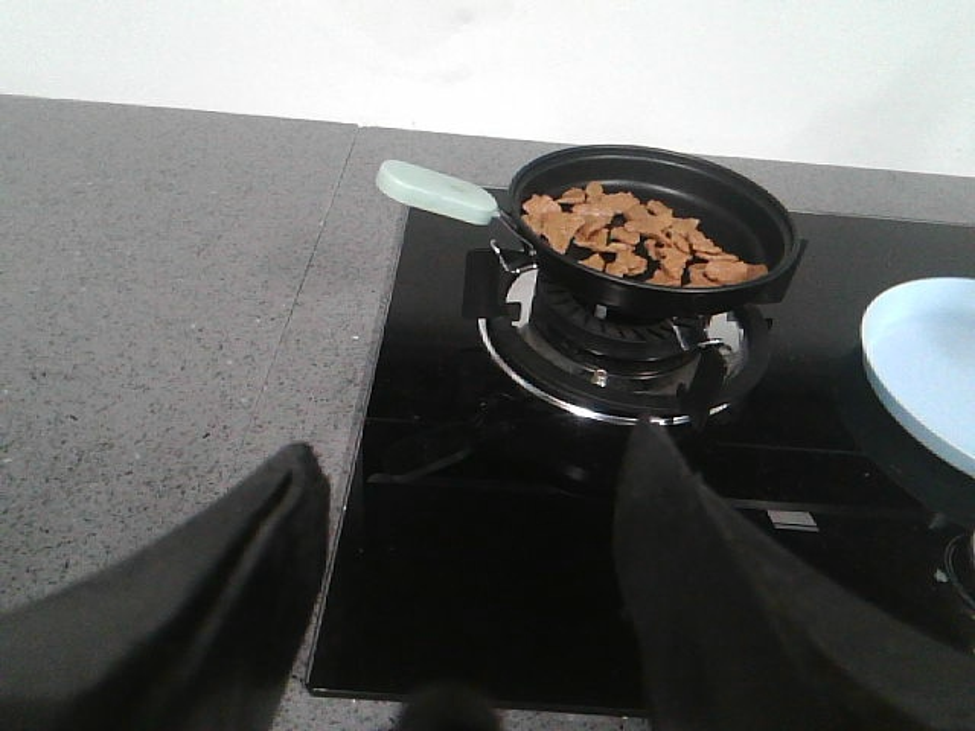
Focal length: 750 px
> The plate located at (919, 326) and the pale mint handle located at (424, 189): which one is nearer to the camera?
The pale mint handle
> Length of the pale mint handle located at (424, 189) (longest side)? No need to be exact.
0.06 meters
